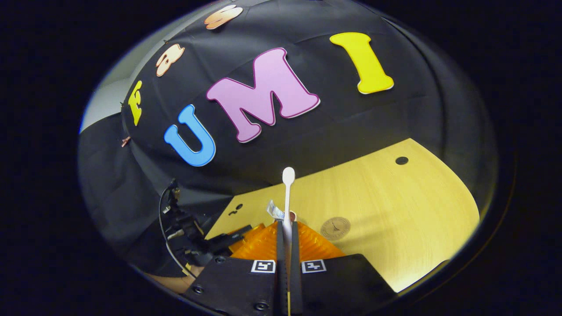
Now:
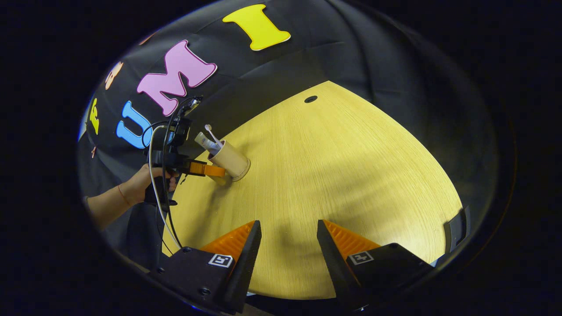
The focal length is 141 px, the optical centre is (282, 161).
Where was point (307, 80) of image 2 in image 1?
[394, 135]
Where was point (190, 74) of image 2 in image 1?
[286, 99]
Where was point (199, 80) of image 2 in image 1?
[296, 111]
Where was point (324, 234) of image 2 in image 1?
on the gripper
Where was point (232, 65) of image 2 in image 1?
[334, 102]
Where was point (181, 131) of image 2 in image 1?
moved
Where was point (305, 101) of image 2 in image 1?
[396, 161]
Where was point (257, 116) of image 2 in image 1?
[342, 166]
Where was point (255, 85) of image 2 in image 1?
[351, 132]
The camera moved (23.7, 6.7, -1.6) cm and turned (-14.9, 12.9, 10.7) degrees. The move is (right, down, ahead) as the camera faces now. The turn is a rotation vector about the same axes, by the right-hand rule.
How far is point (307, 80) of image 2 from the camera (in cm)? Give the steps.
Same point in image 1: (394, 135)
Lens distortion: too large to triangulate
Estimated depth ≈ 52.7 cm
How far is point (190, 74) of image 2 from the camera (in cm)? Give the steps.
Same point in image 1: (286, 99)
Lens distortion: too large to triangulate
Estimated depth ≈ 37.7 cm
